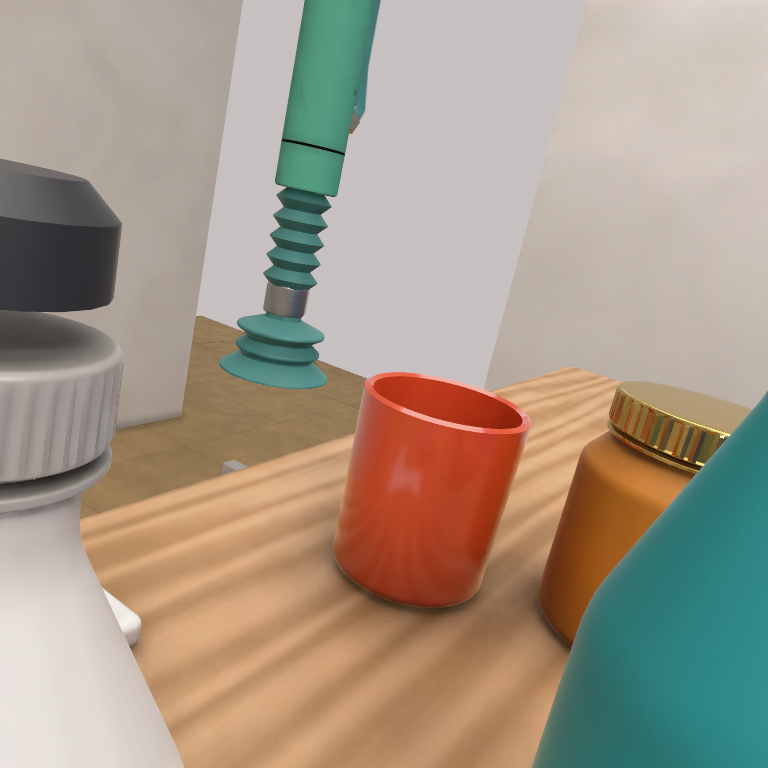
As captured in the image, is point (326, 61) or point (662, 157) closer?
point (326, 61)

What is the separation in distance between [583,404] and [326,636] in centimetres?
53.9

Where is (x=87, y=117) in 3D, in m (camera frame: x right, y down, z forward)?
(-0.822, -0.739, 1.903)

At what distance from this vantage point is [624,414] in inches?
11.10

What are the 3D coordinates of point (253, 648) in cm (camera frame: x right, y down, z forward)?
(-4.7, 9.6, 24.9)

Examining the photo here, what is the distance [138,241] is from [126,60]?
0.521m

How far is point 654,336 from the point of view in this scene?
4.810 feet

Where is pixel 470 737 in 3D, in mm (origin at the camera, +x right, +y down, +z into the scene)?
(29, 119, 230)

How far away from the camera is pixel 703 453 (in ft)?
0.843

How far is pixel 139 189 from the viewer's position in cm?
211.8

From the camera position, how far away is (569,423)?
65.3 cm

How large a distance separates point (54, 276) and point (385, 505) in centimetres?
22.7

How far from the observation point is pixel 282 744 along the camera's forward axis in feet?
0.690

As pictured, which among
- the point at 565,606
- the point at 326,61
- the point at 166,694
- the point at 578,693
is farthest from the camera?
the point at 565,606

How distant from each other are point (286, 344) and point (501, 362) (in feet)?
4.888

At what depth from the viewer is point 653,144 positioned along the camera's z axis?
1.425 metres

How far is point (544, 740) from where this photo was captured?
0.446 feet

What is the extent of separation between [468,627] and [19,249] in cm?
26.3

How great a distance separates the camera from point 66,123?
6.099ft

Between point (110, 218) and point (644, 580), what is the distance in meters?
0.101

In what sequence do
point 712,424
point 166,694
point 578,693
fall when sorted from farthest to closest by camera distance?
point 712,424, point 166,694, point 578,693

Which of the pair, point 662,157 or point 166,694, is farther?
point 662,157
